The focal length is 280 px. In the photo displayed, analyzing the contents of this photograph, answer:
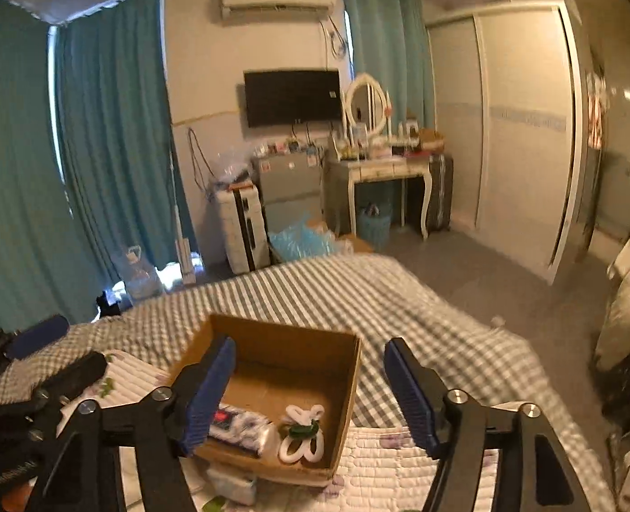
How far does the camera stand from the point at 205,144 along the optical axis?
5.848ft

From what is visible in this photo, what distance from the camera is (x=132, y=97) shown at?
145.3cm

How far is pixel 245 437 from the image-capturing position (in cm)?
24.4

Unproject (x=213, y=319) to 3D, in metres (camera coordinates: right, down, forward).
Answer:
(-0.147, 0.092, 0.378)

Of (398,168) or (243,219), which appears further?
(398,168)

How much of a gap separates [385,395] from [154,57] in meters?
2.365

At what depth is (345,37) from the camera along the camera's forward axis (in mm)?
1761

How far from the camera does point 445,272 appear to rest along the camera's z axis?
176.4cm

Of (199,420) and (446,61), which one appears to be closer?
(199,420)

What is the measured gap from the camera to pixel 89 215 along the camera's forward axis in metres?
1.592

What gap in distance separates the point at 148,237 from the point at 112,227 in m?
0.325

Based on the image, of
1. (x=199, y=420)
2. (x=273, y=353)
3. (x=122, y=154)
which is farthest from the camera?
(x=122, y=154)

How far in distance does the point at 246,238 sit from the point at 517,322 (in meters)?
1.764

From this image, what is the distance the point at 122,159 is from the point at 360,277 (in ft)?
6.513

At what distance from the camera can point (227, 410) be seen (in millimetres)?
271

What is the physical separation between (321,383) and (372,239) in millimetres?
1771

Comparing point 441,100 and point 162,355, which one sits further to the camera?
point 441,100

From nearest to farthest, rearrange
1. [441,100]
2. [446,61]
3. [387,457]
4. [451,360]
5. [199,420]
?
[199,420], [387,457], [451,360], [446,61], [441,100]

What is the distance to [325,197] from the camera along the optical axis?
202.7cm

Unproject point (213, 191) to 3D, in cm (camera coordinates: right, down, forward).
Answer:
(-72.0, -46.7, 184.7)

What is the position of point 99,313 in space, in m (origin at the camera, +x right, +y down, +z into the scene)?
(-1.583, 0.407, 1.550)

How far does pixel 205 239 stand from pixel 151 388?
72.28 inches

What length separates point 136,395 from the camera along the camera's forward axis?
345 millimetres
